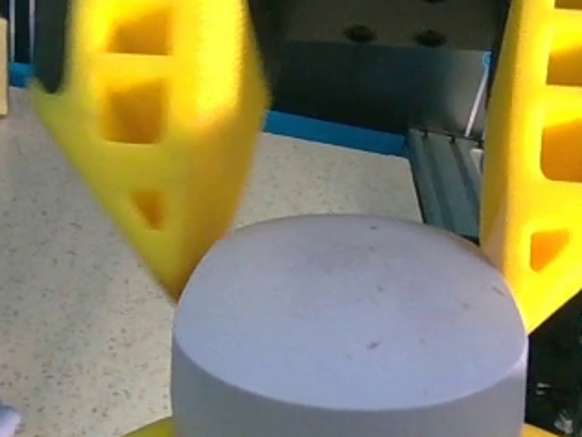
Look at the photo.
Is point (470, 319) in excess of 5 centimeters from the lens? yes
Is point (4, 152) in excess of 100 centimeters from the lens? no
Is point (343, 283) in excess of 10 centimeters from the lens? no
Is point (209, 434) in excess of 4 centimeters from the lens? yes
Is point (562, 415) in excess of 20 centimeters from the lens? yes
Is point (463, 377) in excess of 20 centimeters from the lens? no
